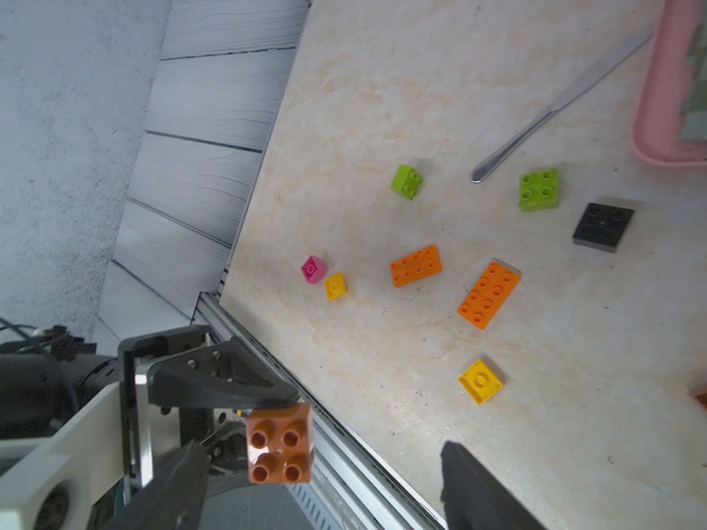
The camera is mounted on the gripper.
**Distance of the magenta brick located at (x=313, y=268) from the lens in inches? Reply in plain English.**
Roughly 19.0 in from the viewpoint.

**Tell me the distance between the camera and the brown brick located at (x=278, y=442). [inches] Reply in plain English.**
Depth: 5.5 in.

**Please tell me the depth of point (x=128, y=471) as seen from the camera. [inches] Reply in plain English.**
Estimated at 6.1 in.

**Need depth of point (x=272, y=123) from the camera. [inches] Reply in plain English.**
26.7 in, roughly.

**Point (x=117, y=248) — depth in inches? Reply in plain English.**
Somewhere near 22.3 in.

**Would you say point (x=392, y=197) is behind point (x=150, y=509), depth-wise, from the camera's view? Yes or no?**
yes

